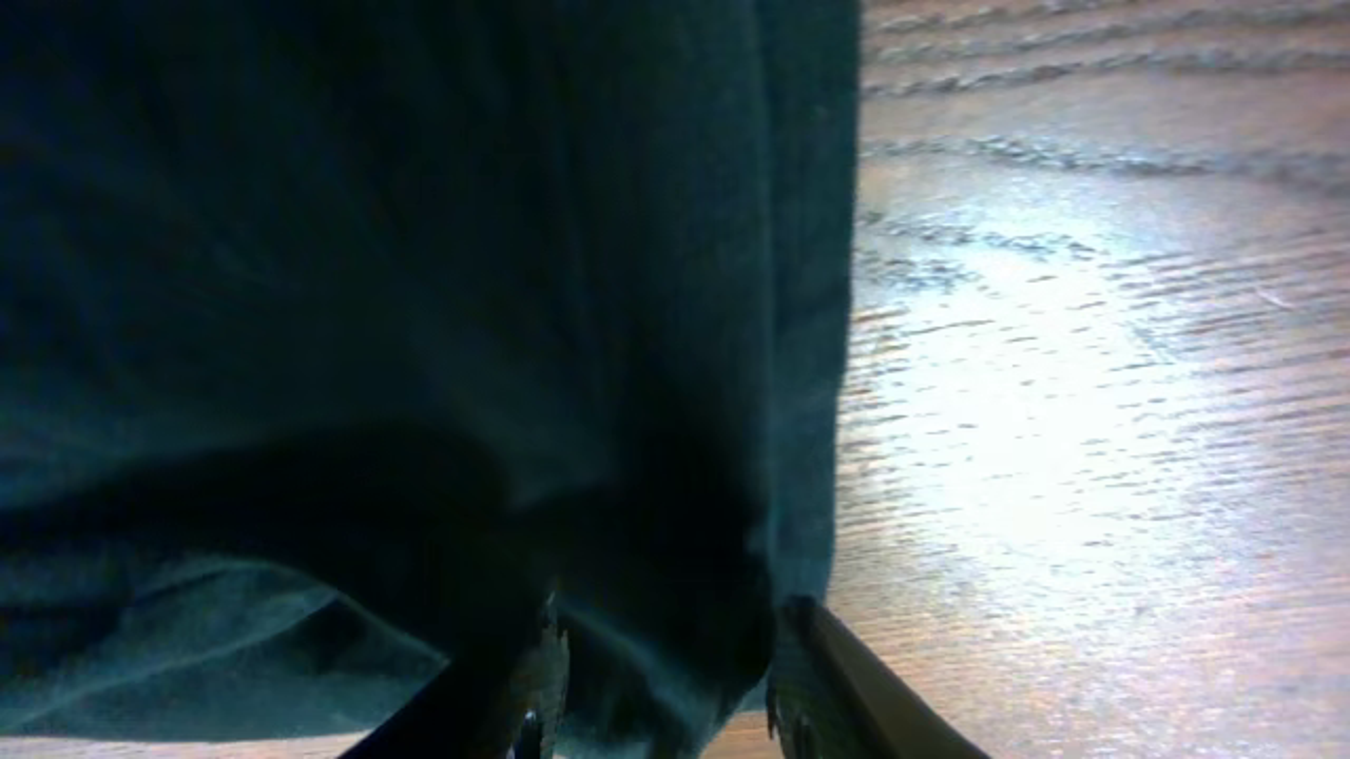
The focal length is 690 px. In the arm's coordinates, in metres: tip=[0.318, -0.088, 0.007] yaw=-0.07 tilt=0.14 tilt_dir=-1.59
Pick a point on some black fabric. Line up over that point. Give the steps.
Black fabric: pixel (425, 241)
Where the gripper would land: (667, 602)
Gap right in the image ≈ -0.029 m
Gap up in the image ≈ 0.051 m
Image right, in the arm's axes = (cos(yaw), sin(yaw)) = (cos(-0.07), sin(-0.07)) = (0.998, -0.070)
Image up, in the arm's axes = (-sin(yaw), cos(yaw)) = (0.070, 0.998)
Move = gap right × image right + gap up × image up = -0.029 × (0.998, -0.070) + 0.051 × (0.070, 0.998) = (-0.025, 0.053) m
Goal = tip + move = (0.318, -0.088) + (-0.025, 0.053) = (0.293, -0.035) m
Length of the move = √((-0.025)² + 0.053²) = 0.059 m
Lined up already (within 0.02 m)? 0.059 ≥ 0.02, so no
